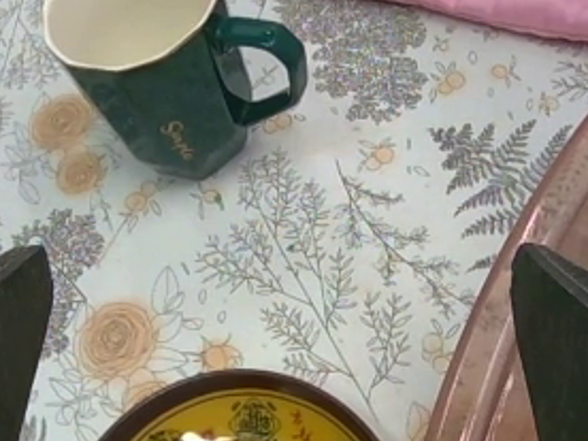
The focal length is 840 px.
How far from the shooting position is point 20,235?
1.493 feet

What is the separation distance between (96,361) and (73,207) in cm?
9.2

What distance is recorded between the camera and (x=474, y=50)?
1.500ft

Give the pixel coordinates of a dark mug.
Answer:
[154, 54]

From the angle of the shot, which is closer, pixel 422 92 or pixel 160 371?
pixel 160 371

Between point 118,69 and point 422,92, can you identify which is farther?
point 422,92

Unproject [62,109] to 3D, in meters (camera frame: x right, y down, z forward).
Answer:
(-0.138, -0.066, 0.493)

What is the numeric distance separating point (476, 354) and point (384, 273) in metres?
0.189

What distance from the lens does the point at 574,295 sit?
11.8 cm

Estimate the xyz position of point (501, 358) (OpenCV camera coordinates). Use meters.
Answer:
(0.052, 0.035, 0.214)

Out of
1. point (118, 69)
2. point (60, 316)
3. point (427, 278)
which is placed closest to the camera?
point (118, 69)

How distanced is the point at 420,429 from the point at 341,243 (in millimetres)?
97

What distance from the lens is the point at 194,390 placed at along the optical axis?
14.60 inches

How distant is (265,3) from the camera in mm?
504

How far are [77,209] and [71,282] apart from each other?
0.044 m

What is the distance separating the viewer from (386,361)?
38.3 centimetres

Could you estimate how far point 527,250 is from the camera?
14.3 cm

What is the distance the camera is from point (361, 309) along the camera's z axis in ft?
1.303
